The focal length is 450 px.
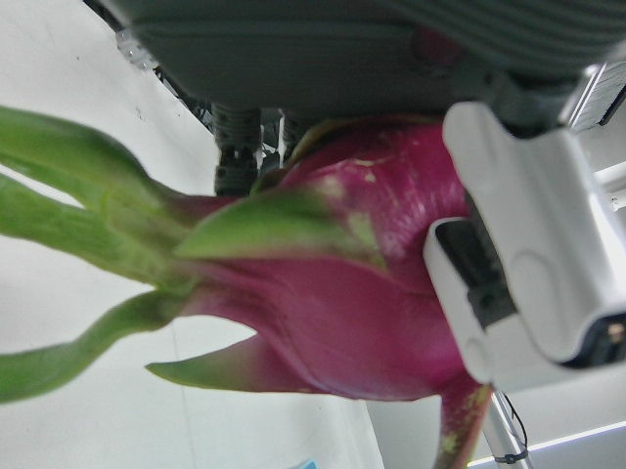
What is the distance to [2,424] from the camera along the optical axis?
31.2 centimetres

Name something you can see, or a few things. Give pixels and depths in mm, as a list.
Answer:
- fruit (363, 293): 114 mm

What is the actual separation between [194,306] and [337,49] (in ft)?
0.296

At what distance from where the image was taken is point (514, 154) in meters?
0.070

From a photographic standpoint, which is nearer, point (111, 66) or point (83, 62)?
point (83, 62)

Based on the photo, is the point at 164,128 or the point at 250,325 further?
the point at 164,128

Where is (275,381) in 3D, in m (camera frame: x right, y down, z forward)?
(-0.013, 0.048, 0.146)

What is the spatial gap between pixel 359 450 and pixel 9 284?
3.759 feet

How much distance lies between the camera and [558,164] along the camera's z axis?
0.223 ft

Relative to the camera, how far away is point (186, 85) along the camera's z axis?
0.321 feet

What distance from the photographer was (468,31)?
63mm

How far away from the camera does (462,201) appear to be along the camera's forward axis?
0.333ft

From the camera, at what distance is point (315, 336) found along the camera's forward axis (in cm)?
12.5

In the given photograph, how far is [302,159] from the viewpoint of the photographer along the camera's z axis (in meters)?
0.115

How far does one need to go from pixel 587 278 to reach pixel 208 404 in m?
0.588

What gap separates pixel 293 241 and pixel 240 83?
0.123 feet

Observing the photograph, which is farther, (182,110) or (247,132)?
(182,110)

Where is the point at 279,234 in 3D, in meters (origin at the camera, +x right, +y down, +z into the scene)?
(-0.008, 0.001, 0.108)
